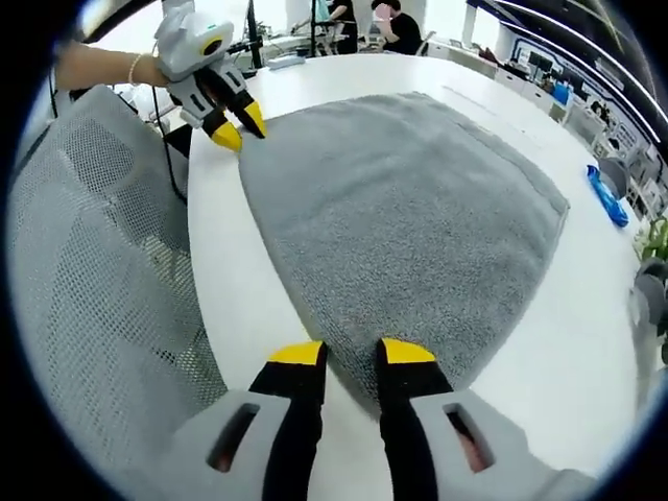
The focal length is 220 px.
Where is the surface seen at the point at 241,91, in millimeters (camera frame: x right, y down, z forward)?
(-125, -184, 197)

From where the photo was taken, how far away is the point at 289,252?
15.4 centimetres

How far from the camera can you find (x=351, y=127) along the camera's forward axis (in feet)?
0.813

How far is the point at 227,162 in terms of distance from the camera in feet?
0.715

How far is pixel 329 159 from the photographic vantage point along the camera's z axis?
211 millimetres

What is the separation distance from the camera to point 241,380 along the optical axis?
10.5cm

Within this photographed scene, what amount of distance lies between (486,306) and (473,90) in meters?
0.637

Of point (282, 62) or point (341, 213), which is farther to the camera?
point (282, 62)

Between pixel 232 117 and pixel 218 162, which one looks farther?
pixel 232 117

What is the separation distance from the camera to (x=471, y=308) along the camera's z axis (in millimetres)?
130

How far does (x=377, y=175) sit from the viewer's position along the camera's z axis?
0.197 m

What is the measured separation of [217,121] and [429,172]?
23.5 centimetres

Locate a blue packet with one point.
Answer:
(607, 196)

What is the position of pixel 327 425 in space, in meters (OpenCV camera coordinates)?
(-0.011, 0.103, 0.094)

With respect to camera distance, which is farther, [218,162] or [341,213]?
[218,162]

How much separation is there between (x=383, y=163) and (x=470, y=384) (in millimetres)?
204

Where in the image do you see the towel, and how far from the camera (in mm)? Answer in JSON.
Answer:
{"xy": [407, 198], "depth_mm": 182}

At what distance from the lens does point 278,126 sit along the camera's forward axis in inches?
10.09

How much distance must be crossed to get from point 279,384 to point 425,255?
0.415 feet
